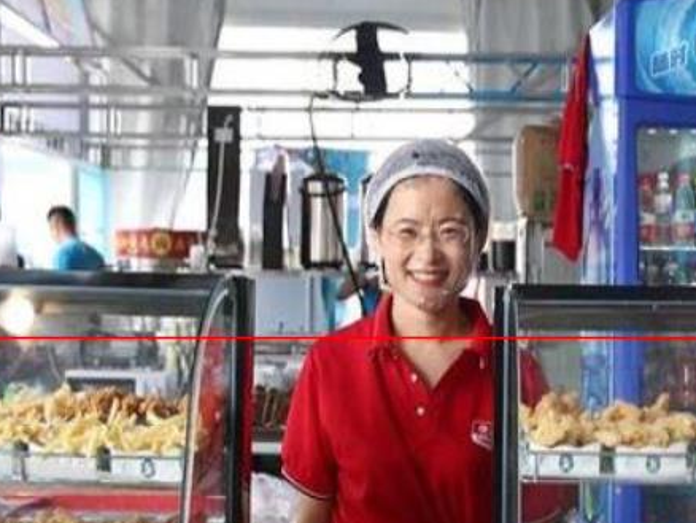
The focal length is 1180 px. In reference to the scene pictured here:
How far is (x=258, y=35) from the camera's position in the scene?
37.8ft

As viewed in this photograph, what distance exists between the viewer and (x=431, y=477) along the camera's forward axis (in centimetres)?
194

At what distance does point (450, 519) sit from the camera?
194 cm

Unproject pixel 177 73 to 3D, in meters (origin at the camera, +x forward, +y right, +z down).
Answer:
(11.34, -1.60, -1.75)

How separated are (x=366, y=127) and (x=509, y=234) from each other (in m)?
3.68

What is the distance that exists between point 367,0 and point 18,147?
356 centimetres

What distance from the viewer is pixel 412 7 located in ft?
36.8

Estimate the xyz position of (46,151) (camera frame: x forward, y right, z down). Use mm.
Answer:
(9568, -2376, -860)

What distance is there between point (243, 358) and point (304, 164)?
5.33 metres

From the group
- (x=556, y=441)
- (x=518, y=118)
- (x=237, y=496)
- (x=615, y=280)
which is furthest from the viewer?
(x=518, y=118)

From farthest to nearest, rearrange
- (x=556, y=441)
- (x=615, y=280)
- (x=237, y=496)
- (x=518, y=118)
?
(x=518, y=118) → (x=615, y=280) → (x=237, y=496) → (x=556, y=441)

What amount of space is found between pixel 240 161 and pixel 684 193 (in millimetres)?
2004

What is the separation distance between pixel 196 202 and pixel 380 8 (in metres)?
2.55

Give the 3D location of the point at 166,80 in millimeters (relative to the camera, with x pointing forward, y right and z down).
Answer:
(11332, -1700, -1692)

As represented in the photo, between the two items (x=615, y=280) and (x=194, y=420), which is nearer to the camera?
(x=194, y=420)

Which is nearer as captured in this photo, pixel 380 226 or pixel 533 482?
pixel 533 482

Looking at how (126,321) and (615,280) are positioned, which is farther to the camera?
(615,280)

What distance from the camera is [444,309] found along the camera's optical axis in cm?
196

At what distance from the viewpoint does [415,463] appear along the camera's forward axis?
1.95 m

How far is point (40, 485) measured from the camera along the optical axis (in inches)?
66.6

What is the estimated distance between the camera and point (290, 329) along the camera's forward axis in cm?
559

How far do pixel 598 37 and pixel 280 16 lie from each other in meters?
6.61

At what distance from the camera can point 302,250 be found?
5527 mm
